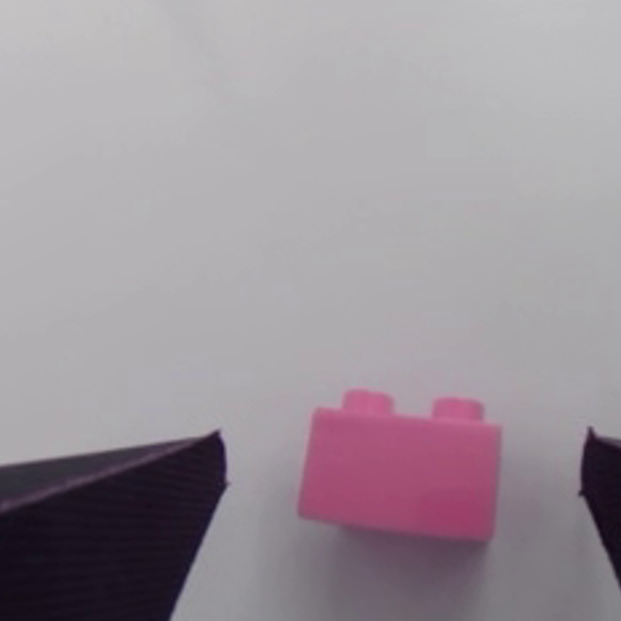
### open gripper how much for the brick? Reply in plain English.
I'd estimate 0.8 inches.

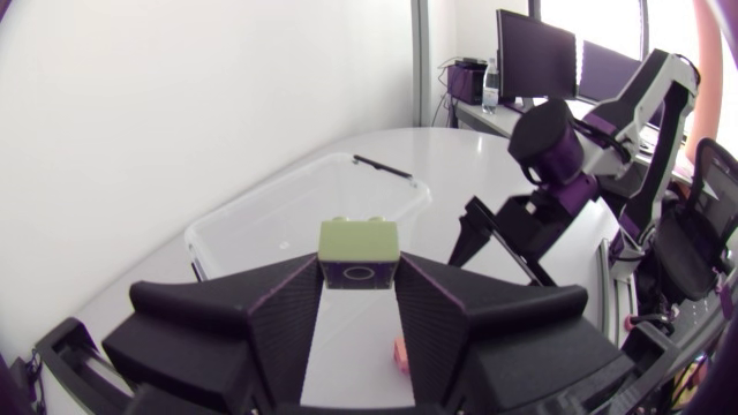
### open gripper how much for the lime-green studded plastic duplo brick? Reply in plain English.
I'd estimate 1.1 inches.

